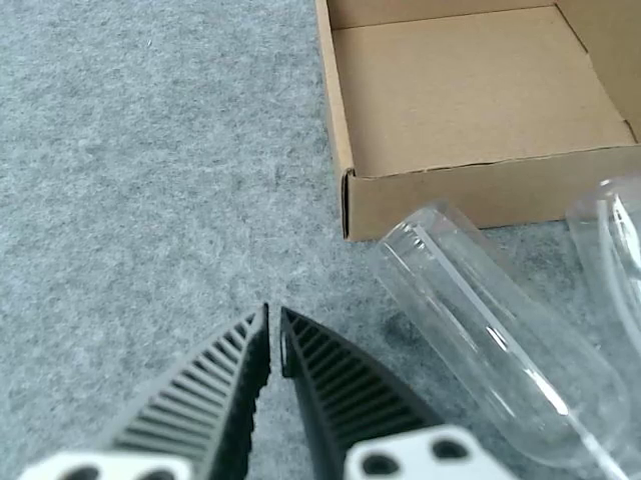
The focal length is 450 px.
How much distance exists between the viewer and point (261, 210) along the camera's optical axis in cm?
22.2

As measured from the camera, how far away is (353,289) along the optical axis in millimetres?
193

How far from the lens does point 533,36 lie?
0.877ft

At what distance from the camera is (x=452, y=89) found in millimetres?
252

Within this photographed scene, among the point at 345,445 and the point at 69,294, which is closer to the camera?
the point at 345,445

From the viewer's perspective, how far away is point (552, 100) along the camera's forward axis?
0.243m

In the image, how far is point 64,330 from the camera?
202 mm

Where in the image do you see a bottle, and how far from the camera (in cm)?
(492, 331), 17.0 cm

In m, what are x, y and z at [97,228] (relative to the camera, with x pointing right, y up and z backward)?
(-0.111, 0.009, -0.226)

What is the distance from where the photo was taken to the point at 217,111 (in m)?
0.258

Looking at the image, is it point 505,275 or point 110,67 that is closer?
point 505,275

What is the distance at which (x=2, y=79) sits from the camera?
0.285 m

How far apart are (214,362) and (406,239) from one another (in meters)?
0.104

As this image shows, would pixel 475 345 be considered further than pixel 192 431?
Yes

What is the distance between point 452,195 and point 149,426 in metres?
0.136

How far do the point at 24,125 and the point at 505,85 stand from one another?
27.6 centimetres

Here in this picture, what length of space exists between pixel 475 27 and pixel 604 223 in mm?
156

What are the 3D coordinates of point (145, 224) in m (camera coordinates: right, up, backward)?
(-0.086, 0.011, -0.225)
